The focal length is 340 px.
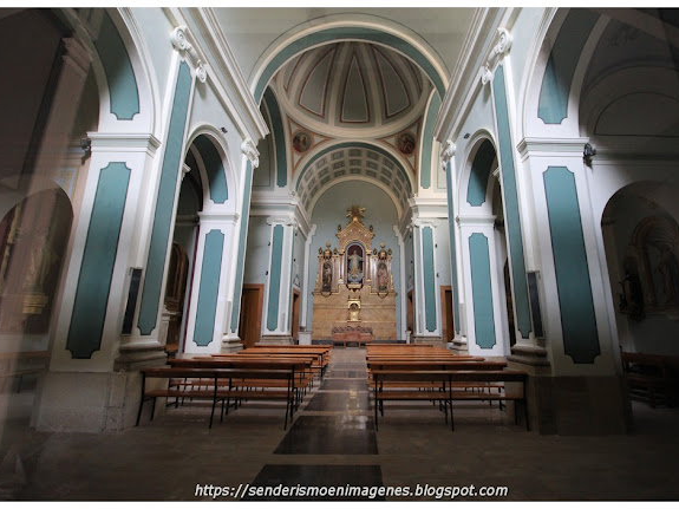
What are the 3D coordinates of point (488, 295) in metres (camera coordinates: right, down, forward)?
(2.46, 0.68, 5.51)

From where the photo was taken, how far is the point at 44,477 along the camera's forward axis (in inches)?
79.0

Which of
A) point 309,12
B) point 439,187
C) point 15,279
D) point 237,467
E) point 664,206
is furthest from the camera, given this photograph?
point 439,187

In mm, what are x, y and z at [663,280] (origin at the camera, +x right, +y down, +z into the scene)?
(5380, 431, 5427)

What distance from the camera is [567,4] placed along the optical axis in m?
1.57

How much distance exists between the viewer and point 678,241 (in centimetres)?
518

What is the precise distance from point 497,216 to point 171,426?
5571mm

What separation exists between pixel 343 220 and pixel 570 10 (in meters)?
13.0

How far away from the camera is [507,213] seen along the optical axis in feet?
13.6

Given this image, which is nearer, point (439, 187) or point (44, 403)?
point (44, 403)

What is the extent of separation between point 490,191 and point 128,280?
556cm

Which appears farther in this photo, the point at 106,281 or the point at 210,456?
the point at 106,281

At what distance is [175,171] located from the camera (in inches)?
172

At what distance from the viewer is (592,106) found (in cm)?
395

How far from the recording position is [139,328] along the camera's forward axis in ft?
12.4

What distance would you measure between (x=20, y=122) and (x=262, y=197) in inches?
371

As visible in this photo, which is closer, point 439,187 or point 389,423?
point 389,423

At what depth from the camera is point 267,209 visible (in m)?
11.4

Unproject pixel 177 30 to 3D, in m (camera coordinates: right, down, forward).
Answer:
(-2.07, -2.88, 4.46)

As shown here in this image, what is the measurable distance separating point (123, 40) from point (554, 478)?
5.40 m

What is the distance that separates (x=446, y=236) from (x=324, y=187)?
6709 mm

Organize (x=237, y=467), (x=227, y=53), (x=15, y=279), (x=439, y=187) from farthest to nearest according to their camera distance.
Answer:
1. (x=439, y=187)
2. (x=227, y=53)
3. (x=237, y=467)
4. (x=15, y=279)

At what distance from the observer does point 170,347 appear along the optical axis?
28.7 ft
